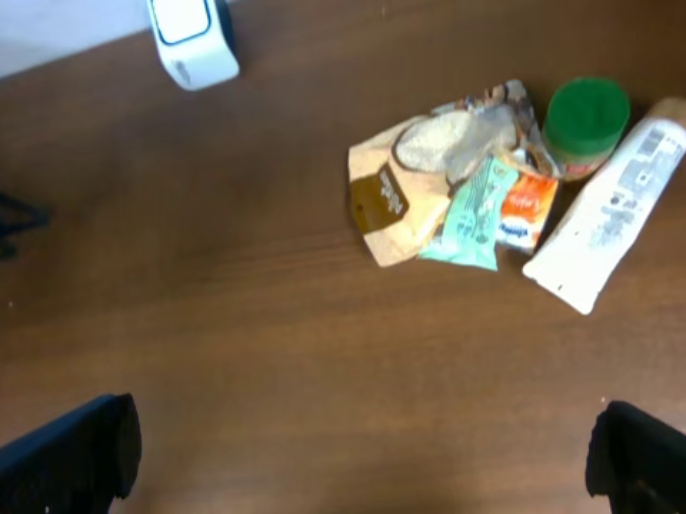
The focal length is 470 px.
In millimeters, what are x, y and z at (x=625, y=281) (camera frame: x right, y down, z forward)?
(267, 24, 428)

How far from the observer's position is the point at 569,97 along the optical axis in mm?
405

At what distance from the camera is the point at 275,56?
0.628 m

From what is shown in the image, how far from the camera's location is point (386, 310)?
48.6 centimetres

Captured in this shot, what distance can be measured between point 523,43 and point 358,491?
520 millimetres

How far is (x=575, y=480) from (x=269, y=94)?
55.1 centimetres

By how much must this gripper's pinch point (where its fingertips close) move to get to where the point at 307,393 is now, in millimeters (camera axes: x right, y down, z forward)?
(-39, 108, 391)

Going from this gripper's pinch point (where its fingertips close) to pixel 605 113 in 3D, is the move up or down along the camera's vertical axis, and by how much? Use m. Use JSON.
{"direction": "up", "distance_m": 0.159}

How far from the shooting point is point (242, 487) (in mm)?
478

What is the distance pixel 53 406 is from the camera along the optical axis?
22.44 inches

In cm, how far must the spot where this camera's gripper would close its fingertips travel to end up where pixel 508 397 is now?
38.1

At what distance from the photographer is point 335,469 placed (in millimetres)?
457

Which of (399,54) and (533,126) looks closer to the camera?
(533,126)

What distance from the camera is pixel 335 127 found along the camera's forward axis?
22.35 inches

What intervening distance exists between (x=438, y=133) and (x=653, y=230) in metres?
0.234

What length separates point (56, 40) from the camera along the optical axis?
2.376 ft

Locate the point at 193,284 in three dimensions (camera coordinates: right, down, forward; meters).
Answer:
(-0.178, 0.033, 0.562)

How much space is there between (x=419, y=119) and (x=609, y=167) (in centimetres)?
20.6

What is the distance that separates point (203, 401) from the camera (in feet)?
1.693

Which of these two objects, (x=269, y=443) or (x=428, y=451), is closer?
(x=428, y=451)

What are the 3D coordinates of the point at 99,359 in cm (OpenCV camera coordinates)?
(-29.6, 12.4, 57.1)

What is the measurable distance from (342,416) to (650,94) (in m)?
0.462

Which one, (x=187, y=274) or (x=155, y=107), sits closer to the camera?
(x=187, y=274)

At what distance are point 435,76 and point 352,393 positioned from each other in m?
0.377

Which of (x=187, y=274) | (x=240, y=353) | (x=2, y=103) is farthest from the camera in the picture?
(x=2, y=103)

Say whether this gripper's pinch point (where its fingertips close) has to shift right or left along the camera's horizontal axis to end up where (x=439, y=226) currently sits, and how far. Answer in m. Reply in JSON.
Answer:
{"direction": "right", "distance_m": 0.094}

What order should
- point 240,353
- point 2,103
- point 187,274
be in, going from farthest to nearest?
1. point 2,103
2. point 187,274
3. point 240,353
